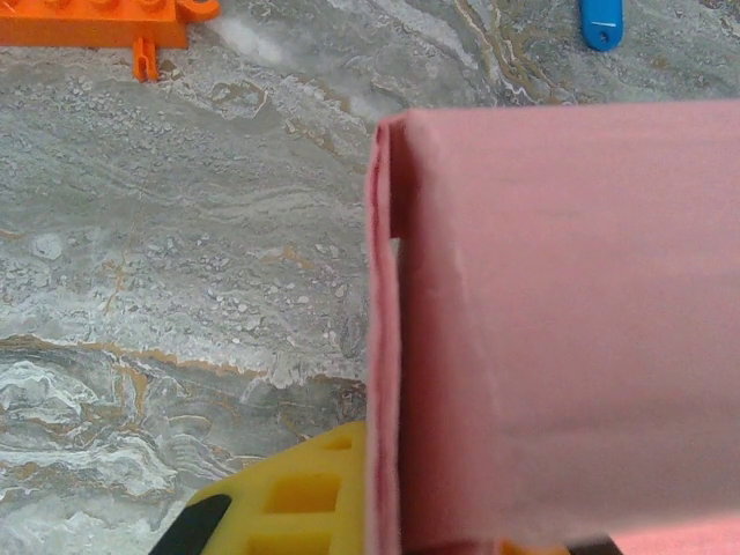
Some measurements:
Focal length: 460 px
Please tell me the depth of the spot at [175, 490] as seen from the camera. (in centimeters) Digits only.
17.7

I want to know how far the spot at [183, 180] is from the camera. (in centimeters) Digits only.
18.3

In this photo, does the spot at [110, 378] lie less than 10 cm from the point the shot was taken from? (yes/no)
No

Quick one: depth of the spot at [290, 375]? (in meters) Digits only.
0.186

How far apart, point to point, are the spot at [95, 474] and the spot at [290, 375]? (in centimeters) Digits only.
8.2

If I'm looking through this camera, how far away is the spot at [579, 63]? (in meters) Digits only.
0.215

